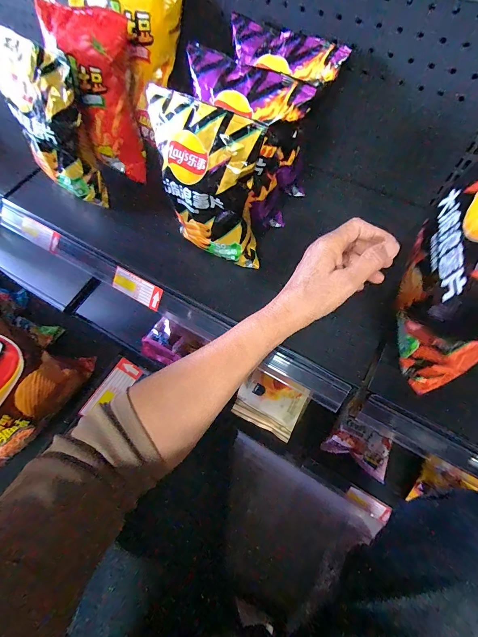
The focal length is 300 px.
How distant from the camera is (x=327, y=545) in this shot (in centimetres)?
52.1

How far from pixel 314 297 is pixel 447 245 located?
0.138m

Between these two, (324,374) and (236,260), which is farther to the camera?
(324,374)

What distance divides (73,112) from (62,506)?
0.484m

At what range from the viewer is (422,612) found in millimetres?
300

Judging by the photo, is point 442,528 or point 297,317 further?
point 442,528

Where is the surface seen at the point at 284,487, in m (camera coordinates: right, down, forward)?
(0.093, 0.341, 0.609)

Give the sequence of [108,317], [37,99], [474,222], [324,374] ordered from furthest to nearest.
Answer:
[108,317] → [324,374] → [37,99] → [474,222]

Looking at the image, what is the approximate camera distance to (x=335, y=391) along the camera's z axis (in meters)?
0.641

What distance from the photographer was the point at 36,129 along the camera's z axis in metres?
0.452

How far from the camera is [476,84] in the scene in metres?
0.359

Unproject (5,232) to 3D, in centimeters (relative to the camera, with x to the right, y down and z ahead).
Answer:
(-80.0, -29.4, 103.4)

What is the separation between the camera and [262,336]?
30.3 cm

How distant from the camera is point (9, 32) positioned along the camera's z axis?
15.27 inches

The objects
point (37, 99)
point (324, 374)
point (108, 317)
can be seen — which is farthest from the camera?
point (108, 317)

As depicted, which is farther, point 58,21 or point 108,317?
point 108,317

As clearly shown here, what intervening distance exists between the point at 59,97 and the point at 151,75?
15.9 cm

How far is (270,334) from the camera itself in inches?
11.93

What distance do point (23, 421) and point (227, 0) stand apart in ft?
1.959

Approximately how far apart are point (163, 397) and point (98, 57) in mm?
465

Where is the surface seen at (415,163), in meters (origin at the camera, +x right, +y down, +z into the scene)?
(0.260, -0.229, 0.446)

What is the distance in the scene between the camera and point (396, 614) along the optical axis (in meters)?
0.313

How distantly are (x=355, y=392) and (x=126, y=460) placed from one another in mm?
501
